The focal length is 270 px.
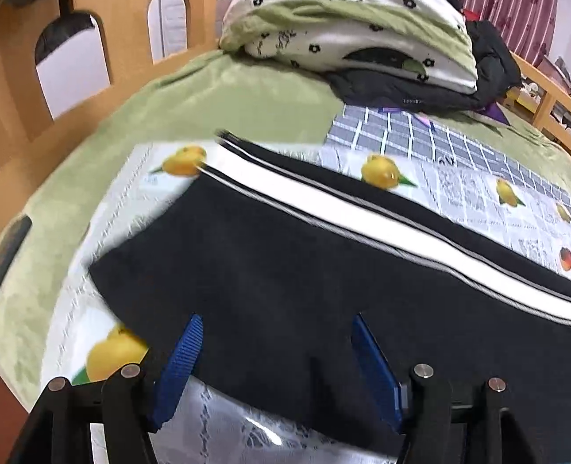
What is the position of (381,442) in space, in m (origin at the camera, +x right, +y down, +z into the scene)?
(0.067, 0.141, 0.136)

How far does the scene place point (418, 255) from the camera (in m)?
0.238

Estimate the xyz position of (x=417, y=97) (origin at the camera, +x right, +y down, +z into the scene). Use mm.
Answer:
(282, -289, 482)

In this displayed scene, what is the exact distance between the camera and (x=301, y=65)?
0.565 meters

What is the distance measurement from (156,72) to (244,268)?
0.491 metres

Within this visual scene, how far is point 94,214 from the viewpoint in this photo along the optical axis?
0.779 ft

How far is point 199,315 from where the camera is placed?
181mm

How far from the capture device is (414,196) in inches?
12.21

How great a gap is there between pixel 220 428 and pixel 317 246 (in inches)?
6.41

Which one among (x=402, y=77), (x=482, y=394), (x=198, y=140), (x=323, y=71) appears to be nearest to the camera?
(x=482, y=394)

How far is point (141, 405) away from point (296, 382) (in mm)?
125

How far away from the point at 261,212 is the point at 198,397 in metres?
0.165

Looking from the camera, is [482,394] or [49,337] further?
[49,337]

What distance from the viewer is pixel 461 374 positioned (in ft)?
0.505

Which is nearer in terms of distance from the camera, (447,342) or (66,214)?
(447,342)

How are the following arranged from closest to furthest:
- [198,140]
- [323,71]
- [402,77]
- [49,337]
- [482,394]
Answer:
1. [482,394]
2. [49,337]
3. [198,140]
4. [402,77]
5. [323,71]

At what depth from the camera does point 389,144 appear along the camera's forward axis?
0.381m

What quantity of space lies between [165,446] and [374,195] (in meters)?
0.286

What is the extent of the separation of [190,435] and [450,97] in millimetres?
718

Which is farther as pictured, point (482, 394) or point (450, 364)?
point (450, 364)

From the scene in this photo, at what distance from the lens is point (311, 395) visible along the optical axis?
156 millimetres

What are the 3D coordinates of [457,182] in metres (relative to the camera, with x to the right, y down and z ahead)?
(0.252, -0.076, 0.338)

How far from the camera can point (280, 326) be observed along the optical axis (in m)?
0.181
